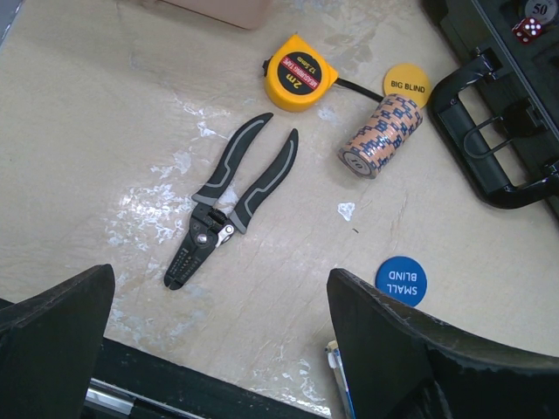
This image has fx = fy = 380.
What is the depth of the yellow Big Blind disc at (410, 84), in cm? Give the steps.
True size ≈ 4.8 cm
Edge pixels: (385, 74), (430, 92)
Size in the image = sqrt((430 - 385)^2 + (92 - 74)^2) = 48 px
Depth = focal length * true size / size in the image = 380 * 4.8 / 48 = 38.0 cm
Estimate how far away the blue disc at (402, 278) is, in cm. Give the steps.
True size ≈ 5.0 cm
Edge pixels: (379, 267), (426, 290)
Size in the image = sqrt((426 - 379)^2 + (290 - 267)^2) = 52 px
Depth = focal length * true size / size in the image = 380 * 5.0 / 52 = 36.5 cm
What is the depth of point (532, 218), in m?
0.368
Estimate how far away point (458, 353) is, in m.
0.067
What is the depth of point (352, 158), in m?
0.328
